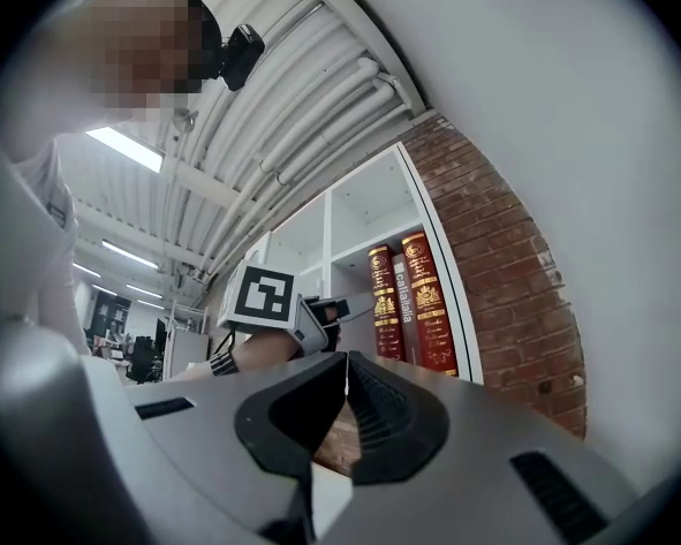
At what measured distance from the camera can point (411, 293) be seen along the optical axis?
12.13 inches

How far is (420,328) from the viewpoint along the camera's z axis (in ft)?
0.90

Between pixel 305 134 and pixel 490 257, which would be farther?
pixel 305 134

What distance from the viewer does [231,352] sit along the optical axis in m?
0.17

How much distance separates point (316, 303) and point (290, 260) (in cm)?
74.6

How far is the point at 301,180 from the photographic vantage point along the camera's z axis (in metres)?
1.24

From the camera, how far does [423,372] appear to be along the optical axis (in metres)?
0.08

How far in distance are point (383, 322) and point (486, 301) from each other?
0.37m

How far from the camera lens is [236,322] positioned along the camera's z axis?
0.492 feet

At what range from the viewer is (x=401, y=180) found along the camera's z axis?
547 mm

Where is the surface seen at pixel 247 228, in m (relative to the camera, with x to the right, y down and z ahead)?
(-0.997, -0.461, 1.720)

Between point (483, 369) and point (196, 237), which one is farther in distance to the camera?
point (196, 237)

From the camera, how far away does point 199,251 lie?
2.74 m

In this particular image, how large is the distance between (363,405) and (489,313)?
53.2cm

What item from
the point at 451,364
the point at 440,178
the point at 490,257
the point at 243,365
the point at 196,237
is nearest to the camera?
the point at 243,365

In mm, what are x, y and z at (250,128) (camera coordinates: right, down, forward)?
(-771, -1195, 1126)

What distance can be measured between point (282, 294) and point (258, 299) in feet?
0.08

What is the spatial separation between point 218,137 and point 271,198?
78.5cm

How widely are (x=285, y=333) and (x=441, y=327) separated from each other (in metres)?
0.23

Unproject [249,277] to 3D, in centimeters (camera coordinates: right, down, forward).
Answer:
(-9.3, 0.5, 16.9)

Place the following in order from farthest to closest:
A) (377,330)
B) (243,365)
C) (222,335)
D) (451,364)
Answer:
(222,335)
(377,330)
(451,364)
(243,365)

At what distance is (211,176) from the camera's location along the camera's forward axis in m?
1.47

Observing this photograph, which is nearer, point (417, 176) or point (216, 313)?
point (417, 176)
